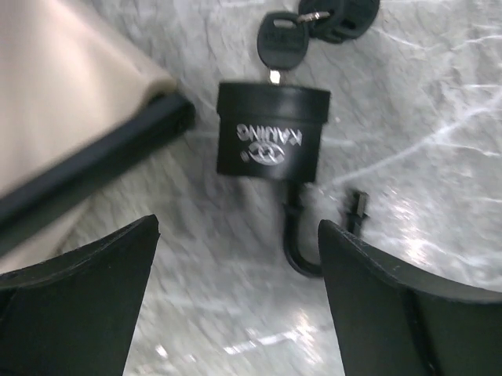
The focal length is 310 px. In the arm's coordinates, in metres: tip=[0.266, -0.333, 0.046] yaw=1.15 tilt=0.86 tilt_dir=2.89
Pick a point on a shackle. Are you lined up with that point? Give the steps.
Shackle: pixel (296, 234)
Where the gripper would land if it went straight down: (251, 218)
Offset right in the image ≈ 0.027 m
Offset up in the image ≈ -0.008 m
Image right, in the arm's axes = (cos(yaw), sin(yaw)) = (cos(1.15), sin(1.15)) = (0.408, 0.913)
Image up, in the arm's axes = (-sin(yaw), cos(yaw)) = (-0.913, 0.408)
Move = offset right × image right + offset up × image up = 0.027 × (0.408, 0.913) + (-0.008) × (-0.913, 0.408) = (0.018, 0.021) m
Target = tip + move = (0.266, -0.333) + (0.018, 0.021) = (0.284, -0.312) m
Distance to move = √(0.018² + 0.021²) = 0.028 m
Lined up (within 0.02 m)? 0.028 ≥ 0.02, so no
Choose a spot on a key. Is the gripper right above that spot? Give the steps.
Key: pixel (281, 42)
Where the gripper would land if it went straight down: (251, 218)
Offset right in the image ≈ 0.019 m
Offset up in the image ≈ 0.093 m
Image right, in the arm's axes = (cos(yaw), sin(yaw)) = (cos(1.15), sin(1.15)) = (0.408, 0.913)
Image up, in the arm's axes = (-sin(yaw), cos(yaw)) = (-0.913, 0.408)
Move = offset right × image right + offset up × image up = 0.019 × (0.408, 0.913) + 0.093 × (-0.913, 0.408) = (-0.077, 0.055) m
Target = tip + move = (0.266, -0.333) + (-0.077, 0.055) = (0.189, -0.278) m
Distance to move = √((-0.077)² + 0.055²) = 0.095 m
Lined up (within 0.02 m)? 0.095 ≥ 0.02, so no
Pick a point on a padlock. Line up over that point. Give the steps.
Padlock: pixel (270, 129)
Where the gripper would land if it went straight down: (251, 218)
Offset right in the image ≈ 0.014 m
Offset up in the image ≈ 0.047 m
Image right, in the arm's axes = (cos(yaw), sin(yaw)) = (cos(1.15), sin(1.15)) = (0.408, 0.913)
Image up, in the arm's axes = (-sin(yaw), cos(yaw)) = (-0.913, 0.408)
Move = offset right × image right + offset up × image up = 0.014 × (0.408, 0.913) + 0.047 × (-0.913, 0.408) = (-0.037, 0.032) m
Target = tip + move = (0.266, -0.333) + (-0.037, 0.032) = (0.229, -0.301) m
Distance to move = √((-0.037)² + 0.032²) = 0.049 m
Lined up already (within 0.02 m)? 0.049 ≥ 0.02, so no
